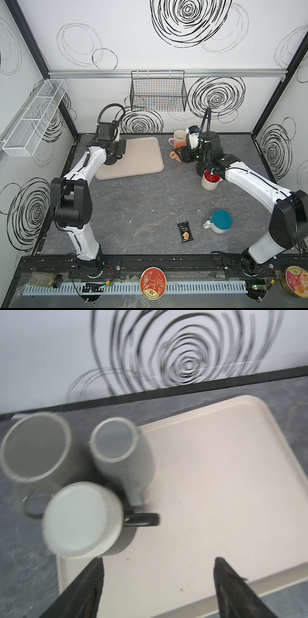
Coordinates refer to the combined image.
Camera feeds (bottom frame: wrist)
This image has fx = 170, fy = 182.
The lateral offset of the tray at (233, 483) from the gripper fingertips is 122 millimetres right.
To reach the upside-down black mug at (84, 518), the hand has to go left.
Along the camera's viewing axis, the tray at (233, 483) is 272 millimetres out.
